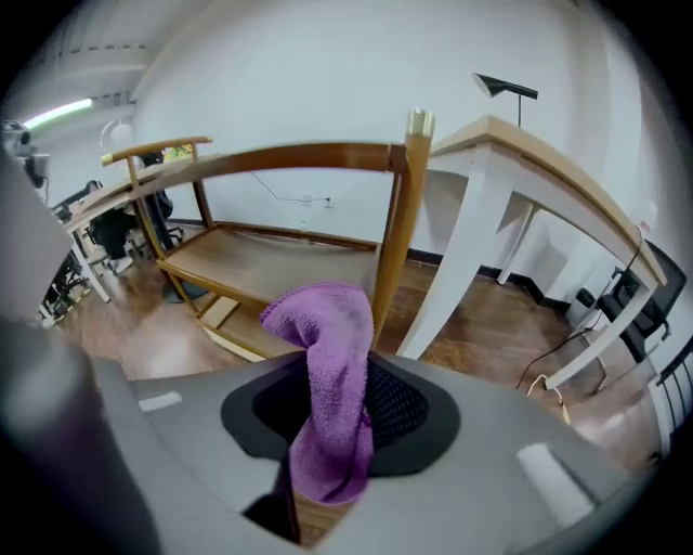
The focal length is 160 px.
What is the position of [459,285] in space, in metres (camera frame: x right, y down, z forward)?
(0.188, 0.020, 0.239)

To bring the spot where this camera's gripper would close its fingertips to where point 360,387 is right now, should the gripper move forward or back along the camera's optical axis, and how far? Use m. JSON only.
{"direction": "back", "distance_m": 0.023}

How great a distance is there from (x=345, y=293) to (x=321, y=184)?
1.225 metres

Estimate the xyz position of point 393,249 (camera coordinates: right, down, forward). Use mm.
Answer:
(49, -25, 166)

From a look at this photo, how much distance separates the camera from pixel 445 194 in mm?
889

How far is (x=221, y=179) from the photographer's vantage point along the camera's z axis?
127.2cm

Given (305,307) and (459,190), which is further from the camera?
(459,190)

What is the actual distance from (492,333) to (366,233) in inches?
41.50

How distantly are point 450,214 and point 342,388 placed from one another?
121.2cm

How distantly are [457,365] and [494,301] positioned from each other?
24.29 inches

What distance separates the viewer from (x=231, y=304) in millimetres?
726

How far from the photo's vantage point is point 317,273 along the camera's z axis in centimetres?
35.5

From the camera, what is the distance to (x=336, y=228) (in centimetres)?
127.7

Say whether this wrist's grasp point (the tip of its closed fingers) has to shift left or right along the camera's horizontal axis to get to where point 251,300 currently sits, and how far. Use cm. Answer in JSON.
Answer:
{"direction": "left", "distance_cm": 16.9}

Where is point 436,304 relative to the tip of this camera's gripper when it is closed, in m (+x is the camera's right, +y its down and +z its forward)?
(0.176, 0.004, 0.174)

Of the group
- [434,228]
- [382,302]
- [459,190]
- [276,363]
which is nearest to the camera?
[276,363]

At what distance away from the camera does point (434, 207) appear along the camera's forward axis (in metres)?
0.965

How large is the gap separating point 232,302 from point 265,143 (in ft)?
3.738

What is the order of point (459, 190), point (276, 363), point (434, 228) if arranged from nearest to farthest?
1. point (276, 363)
2. point (459, 190)
3. point (434, 228)

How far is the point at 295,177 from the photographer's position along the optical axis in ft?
3.658

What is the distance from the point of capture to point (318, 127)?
0.801m

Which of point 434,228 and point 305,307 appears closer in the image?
point 305,307

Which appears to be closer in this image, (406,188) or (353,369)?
(353,369)

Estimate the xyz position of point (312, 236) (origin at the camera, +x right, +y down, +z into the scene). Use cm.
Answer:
(-10.5, -11.3, 48.7)

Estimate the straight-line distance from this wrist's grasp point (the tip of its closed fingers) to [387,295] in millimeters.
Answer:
119

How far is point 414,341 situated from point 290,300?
38.6 cm

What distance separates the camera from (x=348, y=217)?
1199 millimetres
